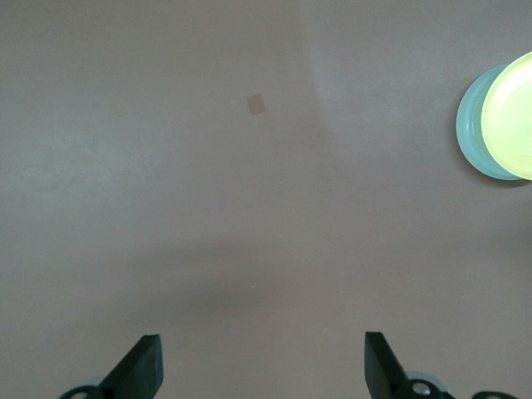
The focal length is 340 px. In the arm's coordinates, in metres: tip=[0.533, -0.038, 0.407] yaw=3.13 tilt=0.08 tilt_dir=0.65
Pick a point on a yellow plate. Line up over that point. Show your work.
Yellow plate: at (525, 105)
Where the gripper would land: (296, 212)
Error right in the picture ~ 0.289 m
Error up in the picture ~ 0.147 m
Picture right, in the arm's axes = (cos(yaw), sin(yaw)) = (cos(3.13), sin(3.13)) = (-1.000, 0.012)
Picture up, in the arm's axes = (-sin(yaw), cos(yaw)) = (-0.012, -1.000)
Move = error right * picture right + error up * picture up = 0.289 * (-1.000, 0.012) + 0.147 * (-0.012, -1.000) = (-0.291, -0.144) m
Goal = tip + move = (0.533, -0.038) + (-0.291, -0.144) = (0.242, -0.182) m
Length of the move = sqrt((-0.291)**2 + (-0.144)**2) = 0.325 m
Lined up to begin with (within 0.02 m)? 0.325 >= 0.02, so no
